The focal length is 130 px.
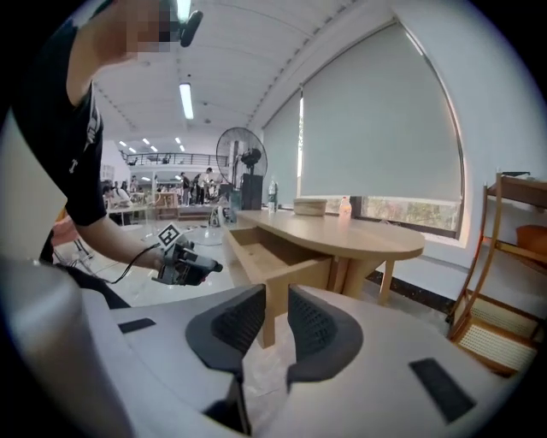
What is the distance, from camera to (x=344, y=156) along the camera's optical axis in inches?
51.17

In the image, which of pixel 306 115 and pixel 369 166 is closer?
pixel 369 166

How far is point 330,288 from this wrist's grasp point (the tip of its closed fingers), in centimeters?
20.9

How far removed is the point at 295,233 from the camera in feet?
0.935

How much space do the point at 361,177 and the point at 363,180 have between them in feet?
0.134

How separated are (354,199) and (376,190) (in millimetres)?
260

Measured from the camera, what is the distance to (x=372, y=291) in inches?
28.06

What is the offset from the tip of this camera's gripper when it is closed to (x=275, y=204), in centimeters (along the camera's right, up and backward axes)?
(0.6, 13.8, -76.8)

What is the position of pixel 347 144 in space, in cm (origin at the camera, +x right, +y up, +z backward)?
(80.7, 82.7, -124.1)

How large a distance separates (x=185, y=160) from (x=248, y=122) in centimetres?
474.2

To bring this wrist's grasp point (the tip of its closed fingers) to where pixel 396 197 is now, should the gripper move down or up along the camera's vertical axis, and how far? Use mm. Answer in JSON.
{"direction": "up", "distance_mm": 223}

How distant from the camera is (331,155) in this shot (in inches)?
57.60

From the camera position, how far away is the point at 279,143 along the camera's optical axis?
8.720 feet

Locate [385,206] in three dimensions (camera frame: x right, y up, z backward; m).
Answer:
(1.067, 0.105, -1.035)

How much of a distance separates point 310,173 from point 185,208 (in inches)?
155.01

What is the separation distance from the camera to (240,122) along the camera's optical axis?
3.742 metres

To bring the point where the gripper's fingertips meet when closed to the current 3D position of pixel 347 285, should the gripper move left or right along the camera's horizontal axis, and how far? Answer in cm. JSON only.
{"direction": "right", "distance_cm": 16.8}

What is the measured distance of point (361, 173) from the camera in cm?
112.7

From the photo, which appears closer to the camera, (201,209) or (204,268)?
(204,268)

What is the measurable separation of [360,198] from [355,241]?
1240 mm

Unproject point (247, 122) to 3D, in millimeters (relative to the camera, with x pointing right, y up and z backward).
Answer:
(-962, 3211, -3778)

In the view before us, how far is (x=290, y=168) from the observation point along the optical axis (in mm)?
2340

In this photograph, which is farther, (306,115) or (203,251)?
(306,115)

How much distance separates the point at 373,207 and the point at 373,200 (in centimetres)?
7.3

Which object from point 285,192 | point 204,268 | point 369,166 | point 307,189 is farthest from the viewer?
point 285,192

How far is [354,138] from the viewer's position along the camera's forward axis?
1.152 m

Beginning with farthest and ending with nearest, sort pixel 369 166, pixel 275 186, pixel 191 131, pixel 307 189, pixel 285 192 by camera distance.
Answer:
pixel 191 131 → pixel 285 192 → pixel 307 189 → pixel 369 166 → pixel 275 186
